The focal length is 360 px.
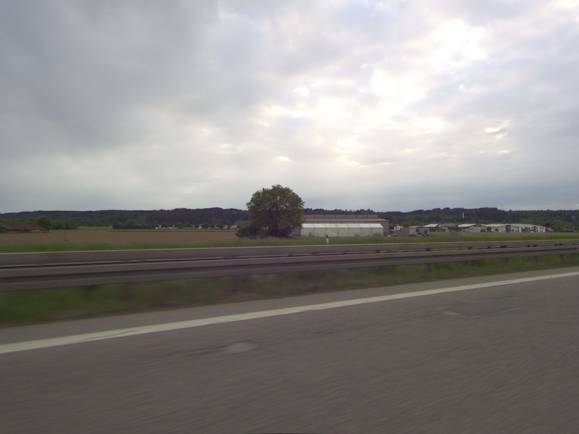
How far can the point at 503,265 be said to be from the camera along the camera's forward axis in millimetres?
11738

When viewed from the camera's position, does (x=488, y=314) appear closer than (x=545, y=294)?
Yes

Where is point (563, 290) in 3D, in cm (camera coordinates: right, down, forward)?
(618, 159, 803)

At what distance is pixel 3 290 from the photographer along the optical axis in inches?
199

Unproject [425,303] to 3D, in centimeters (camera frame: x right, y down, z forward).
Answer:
(254, 155, 664)

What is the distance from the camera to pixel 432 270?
9.77 m

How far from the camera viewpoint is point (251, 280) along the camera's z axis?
767cm

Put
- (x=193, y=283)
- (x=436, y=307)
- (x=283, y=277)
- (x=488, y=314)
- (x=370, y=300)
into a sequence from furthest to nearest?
(x=283, y=277) > (x=193, y=283) > (x=370, y=300) > (x=436, y=307) > (x=488, y=314)

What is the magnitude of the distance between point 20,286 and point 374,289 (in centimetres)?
640

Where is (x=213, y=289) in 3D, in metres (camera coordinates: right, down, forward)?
(-1.42, 1.32, 6.68)

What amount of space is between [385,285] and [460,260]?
3.60 metres

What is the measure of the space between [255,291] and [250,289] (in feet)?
1.10

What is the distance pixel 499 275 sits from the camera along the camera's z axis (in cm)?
1035

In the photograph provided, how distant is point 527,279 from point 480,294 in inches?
125

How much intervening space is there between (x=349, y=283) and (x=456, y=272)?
4.08 m

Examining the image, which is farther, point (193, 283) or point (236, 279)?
point (236, 279)

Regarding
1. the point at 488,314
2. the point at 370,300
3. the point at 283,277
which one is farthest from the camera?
the point at 283,277

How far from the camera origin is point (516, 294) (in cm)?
768

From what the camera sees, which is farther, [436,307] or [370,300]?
[370,300]

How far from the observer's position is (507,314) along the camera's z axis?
5.86m

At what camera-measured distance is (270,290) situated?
717 cm

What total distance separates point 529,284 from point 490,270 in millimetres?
1912

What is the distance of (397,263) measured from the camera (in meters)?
9.13
